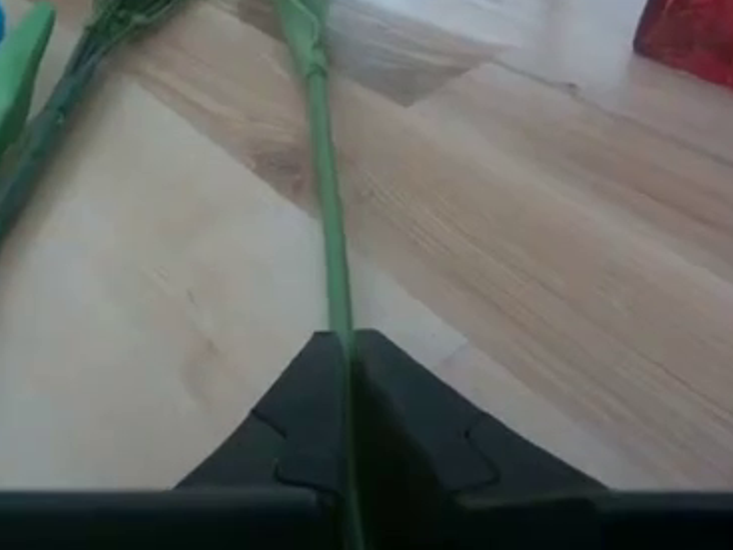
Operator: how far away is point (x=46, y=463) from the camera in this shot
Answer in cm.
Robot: 13.2 cm
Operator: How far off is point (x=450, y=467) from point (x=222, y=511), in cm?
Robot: 3.5 cm
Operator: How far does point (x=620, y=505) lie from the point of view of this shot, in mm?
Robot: 38 mm
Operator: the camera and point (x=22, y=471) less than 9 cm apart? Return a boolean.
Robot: False
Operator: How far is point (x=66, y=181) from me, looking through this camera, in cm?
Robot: 19.3 cm
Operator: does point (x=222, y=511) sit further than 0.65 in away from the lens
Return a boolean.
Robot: True
